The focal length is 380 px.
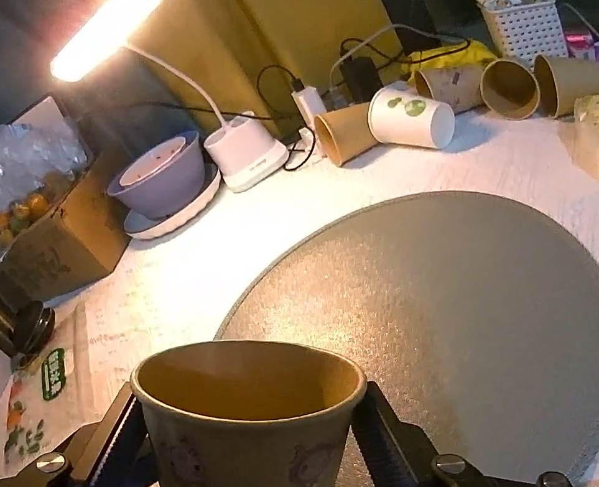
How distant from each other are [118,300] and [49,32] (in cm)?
45.8

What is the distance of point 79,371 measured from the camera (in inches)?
14.49

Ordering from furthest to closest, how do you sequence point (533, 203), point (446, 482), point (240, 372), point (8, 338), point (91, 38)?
1. point (8, 338)
2. point (91, 38)
3. point (533, 203)
4. point (240, 372)
5. point (446, 482)

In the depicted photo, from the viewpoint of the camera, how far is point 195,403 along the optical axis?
0.399 feet

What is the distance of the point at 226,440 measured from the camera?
0.08 meters

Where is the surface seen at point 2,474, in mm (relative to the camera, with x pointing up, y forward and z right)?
(-256, 275, -331)

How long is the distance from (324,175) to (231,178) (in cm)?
15.6

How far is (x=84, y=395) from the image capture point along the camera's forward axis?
0.34 m

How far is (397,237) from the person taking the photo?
324 millimetres

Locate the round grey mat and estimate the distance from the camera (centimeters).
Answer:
(471, 315), 23.4 centimeters

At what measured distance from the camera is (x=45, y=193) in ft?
1.60

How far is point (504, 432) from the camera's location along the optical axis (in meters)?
0.17

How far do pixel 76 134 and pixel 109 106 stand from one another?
0.246 feet

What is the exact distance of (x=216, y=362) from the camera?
12.9 cm

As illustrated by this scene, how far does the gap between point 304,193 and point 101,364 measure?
308mm

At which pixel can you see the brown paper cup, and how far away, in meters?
(247, 458), 0.077 meters

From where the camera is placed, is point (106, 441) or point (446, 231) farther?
point (446, 231)

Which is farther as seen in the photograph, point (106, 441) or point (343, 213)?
point (343, 213)

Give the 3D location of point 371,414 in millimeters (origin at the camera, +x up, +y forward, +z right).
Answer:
(-45, 95, 21)
